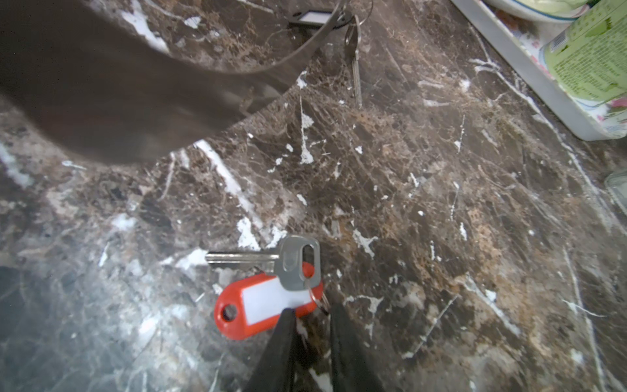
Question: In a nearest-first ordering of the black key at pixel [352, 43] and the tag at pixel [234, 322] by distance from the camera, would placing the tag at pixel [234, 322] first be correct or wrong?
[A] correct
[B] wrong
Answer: [A]

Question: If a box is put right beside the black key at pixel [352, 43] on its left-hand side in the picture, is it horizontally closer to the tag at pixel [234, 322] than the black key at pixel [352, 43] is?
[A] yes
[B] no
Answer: [A]

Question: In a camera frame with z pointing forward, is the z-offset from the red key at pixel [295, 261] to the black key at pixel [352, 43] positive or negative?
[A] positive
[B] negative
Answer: [A]

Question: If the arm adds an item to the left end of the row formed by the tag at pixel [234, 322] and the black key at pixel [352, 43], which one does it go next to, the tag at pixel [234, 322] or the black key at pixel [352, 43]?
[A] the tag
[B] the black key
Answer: [A]

